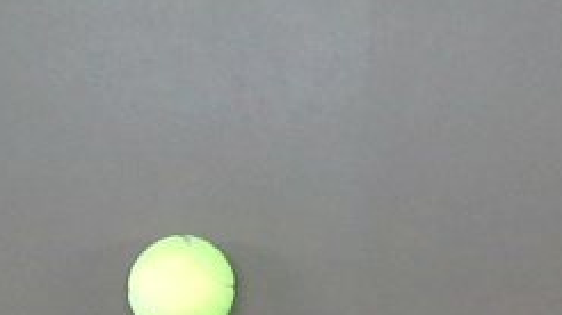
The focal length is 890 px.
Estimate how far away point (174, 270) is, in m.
0.537
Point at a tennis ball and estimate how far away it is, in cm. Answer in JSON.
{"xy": [183, 281], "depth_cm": 53.6}
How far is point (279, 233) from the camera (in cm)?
58.4
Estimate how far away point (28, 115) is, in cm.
57.1
